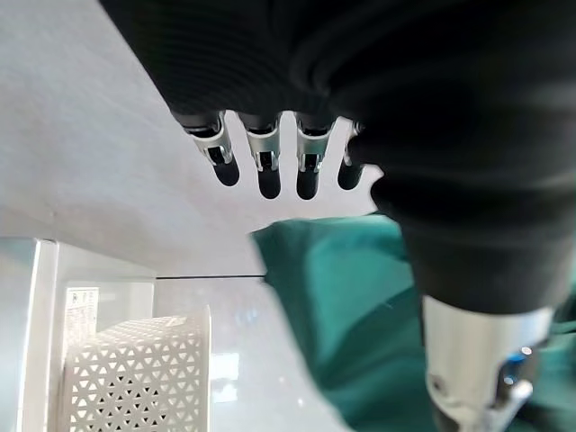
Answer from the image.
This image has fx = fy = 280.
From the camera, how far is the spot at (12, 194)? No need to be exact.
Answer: 62 centimetres
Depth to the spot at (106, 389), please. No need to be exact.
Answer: 29 centimetres
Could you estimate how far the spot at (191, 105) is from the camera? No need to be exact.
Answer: 9 centimetres
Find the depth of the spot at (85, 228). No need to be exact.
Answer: 67 centimetres
